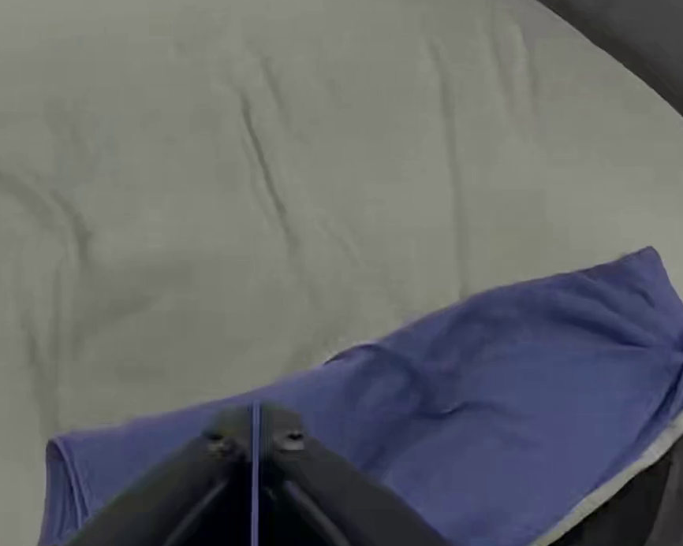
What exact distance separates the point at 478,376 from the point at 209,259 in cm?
21.8

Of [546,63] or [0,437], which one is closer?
[0,437]

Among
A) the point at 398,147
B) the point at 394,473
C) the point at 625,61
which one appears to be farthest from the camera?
the point at 625,61

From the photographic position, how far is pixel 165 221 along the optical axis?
0.346m

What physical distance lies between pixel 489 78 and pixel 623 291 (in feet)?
1.277

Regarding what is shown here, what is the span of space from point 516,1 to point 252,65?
0.842 metres

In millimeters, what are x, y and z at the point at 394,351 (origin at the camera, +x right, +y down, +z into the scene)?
(36, 52, 295)

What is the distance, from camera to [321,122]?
468 millimetres

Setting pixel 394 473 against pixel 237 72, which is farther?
pixel 237 72

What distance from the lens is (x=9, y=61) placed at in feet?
1.424

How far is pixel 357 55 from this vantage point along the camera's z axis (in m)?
0.582

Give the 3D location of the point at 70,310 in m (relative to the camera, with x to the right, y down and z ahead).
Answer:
(-0.190, 0.032, 0.280)

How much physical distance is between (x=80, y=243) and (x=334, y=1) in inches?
25.11

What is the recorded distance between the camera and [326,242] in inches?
14.60

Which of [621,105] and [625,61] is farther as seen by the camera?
[625,61]

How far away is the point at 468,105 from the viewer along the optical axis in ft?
1.829

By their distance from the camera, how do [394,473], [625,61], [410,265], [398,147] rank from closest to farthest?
[394,473] < [410,265] < [398,147] < [625,61]

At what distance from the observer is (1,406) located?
0.227 metres

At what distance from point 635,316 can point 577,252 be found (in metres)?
0.091

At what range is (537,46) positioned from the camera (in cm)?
77.3

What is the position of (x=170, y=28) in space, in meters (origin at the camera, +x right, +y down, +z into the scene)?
(-0.235, -0.349, 0.542)

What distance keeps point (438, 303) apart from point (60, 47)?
569mm

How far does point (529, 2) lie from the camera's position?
988 millimetres
